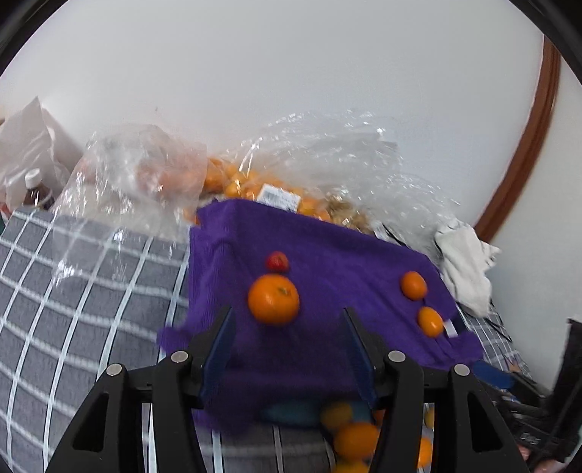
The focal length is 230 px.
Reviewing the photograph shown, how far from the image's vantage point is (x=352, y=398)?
14.0 centimetres

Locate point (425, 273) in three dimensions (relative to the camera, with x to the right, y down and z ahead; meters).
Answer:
(0.222, 0.058, 0.333)

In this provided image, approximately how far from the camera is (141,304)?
0.508ft

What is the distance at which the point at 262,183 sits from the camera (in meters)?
0.337

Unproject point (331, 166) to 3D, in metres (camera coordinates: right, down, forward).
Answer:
(0.069, -0.119, 0.379)

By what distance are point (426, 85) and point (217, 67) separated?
15.30 inches

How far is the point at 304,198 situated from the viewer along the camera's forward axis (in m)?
0.355

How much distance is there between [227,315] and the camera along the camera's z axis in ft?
0.325

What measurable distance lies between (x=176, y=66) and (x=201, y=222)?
0.914 ft

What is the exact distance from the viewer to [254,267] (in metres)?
0.230

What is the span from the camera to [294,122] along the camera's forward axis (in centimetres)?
33.2

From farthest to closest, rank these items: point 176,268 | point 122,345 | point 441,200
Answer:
1. point 441,200
2. point 176,268
3. point 122,345

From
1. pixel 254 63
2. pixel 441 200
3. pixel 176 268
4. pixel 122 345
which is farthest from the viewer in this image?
pixel 441 200

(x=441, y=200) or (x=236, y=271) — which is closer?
(x=236, y=271)

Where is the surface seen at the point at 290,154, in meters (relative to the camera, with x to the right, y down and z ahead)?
(-0.001, -0.128, 0.352)

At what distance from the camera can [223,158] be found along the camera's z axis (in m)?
0.337

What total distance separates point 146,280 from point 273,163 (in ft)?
0.817

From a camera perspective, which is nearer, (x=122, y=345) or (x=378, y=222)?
(x=122, y=345)

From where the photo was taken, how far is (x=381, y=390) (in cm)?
6.0

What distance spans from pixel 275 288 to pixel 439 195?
0.378m

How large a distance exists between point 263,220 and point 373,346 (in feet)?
0.697

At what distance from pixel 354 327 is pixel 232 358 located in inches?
3.15
